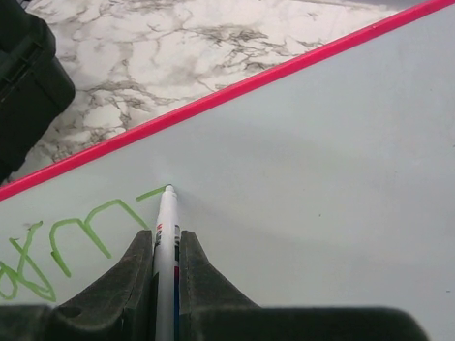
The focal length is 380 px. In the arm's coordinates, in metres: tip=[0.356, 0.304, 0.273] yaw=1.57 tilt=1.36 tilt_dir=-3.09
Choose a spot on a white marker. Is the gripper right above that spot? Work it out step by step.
White marker: at (165, 262)
Going straight down, the gripper lands at: (170, 241)
Gap right in the image ≈ 0.005 m
Gap up in the image ≈ -0.015 m
Image right, in the arm's axes = (cos(yaw), sin(yaw)) = (cos(1.57), sin(1.57)) = (0.001, 1.000)
Image up, in the arm's axes = (-sin(yaw), cos(yaw)) = (-1.000, 0.001)
Move = gap right × image right + gap up × image up = 0.005 × (0.001, 1.000) + (-0.015) × (-1.000, 0.001) = (0.015, 0.005) m
Goal = tip + move = (0.356, 0.304) + (0.015, 0.005) = (0.371, 0.309) m
Length of the move = √(0.015² + 0.005²) = 0.016 m
Lined up (within 0.02 m)? 0.016 < 0.02, so yes
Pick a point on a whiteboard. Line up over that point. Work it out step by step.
Whiteboard: at (343, 193)
Going straight down, the gripper lands at: (170, 241)
Gap right in the image ≈ 0.080 m
Gap up in the image ≈ 0.043 m
Image right, in the arm's axes = (cos(yaw), sin(yaw)) = (cos(1.57), sin(1.57)) = (0.001, 1.000)
Image up, in the arm's axes = (-sin(yaw), cos(yaw)) = (-1.000, 0.001)
Move = gap right × image right + gap up × image up = 0.080 × (0.001, 1.000) + 0.043 × (-1.000, 0.001) = (-0.043, 0.080) m
Goal = tip + move = (0.356, 0.304) + (-0.043, 0.080) = (0.313, 0.384) m
Length of the move = √((-0.043)² + 0.080²) = 0.091 m
Already lined up (within 0.02 m)? 0.091 ≥ 0.02, so no
